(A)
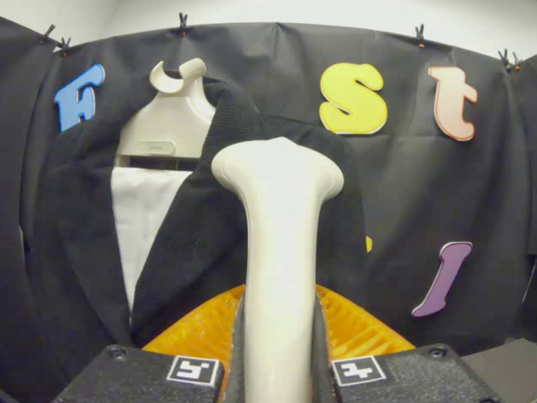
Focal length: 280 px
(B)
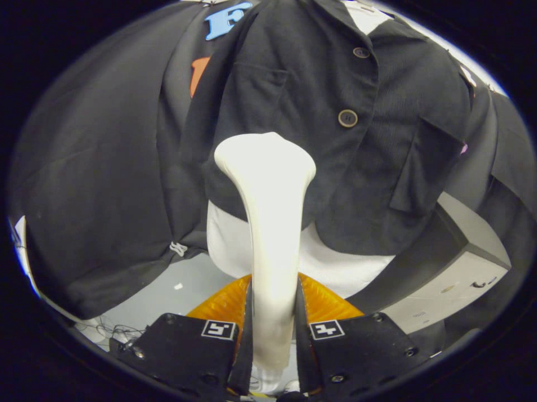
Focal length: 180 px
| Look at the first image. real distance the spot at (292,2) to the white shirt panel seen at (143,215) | 1115 mm |
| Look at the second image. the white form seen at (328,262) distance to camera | 271 mm |
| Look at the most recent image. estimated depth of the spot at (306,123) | 189 mm |
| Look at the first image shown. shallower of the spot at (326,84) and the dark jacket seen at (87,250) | the dark jacket seen at (87,250) |
